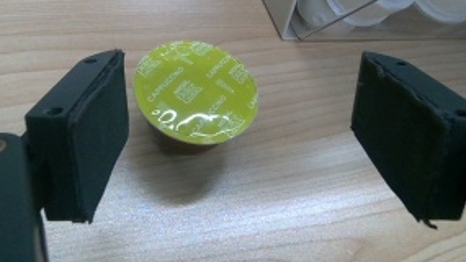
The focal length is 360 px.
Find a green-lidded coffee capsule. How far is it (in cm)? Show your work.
Pixel: (197, 90)
Edge pixels: (134, 93), (257, 93)
Size in the image = 257 − 134 = 123 px
Physical size ≈ 5.2 cm
Distance from the camera = focal length × physical size ÷ size in the image = 360 × 5.2 ÷ 123 = 15.2 cm
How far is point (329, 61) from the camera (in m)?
0.23
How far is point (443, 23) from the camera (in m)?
0.24
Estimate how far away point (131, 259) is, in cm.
13.5
